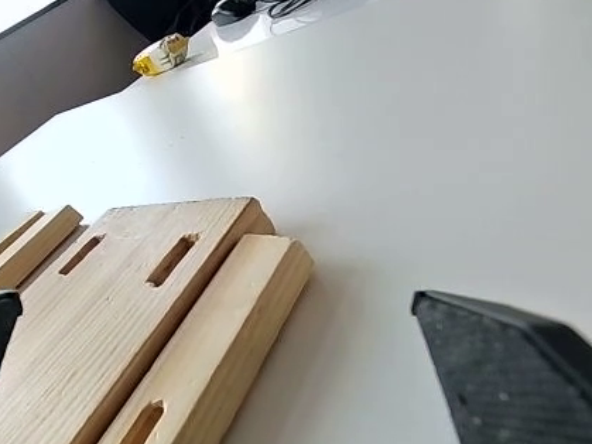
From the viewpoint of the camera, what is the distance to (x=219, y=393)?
0.477 feet

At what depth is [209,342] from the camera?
0.158 metres

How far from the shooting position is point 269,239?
0.197 metres

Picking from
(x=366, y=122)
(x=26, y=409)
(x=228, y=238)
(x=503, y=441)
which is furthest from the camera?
(x=366, y=122)

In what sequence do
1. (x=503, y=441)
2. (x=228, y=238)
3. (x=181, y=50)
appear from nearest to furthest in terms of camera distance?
(x=503, y=441)
(x=228, y=238)
(x=181, y=50)

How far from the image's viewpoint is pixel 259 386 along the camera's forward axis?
15.6cm

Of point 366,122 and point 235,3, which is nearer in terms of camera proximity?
point 366,122

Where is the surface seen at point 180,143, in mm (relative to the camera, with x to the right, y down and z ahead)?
(-115, -77, 423)

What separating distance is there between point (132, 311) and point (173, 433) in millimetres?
72

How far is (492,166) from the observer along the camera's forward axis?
21.4 centimetres

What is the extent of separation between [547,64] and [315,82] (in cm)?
17.9

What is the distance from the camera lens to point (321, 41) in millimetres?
495

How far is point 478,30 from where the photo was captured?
1.135 ft

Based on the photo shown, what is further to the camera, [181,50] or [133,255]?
[181,50]

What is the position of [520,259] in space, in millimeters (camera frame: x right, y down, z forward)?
(78, 14, 164)

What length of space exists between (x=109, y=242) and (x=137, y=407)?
13.0 centimetres

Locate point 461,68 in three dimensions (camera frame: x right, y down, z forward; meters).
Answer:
(0.102, -0.095, 0.308)

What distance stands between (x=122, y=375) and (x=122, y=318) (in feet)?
0.112

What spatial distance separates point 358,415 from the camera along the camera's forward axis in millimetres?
134

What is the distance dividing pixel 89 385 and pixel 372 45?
0.366 m

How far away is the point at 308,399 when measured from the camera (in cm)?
14.5

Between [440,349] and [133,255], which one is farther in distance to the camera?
[133,255]

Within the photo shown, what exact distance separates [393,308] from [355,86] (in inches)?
9.20
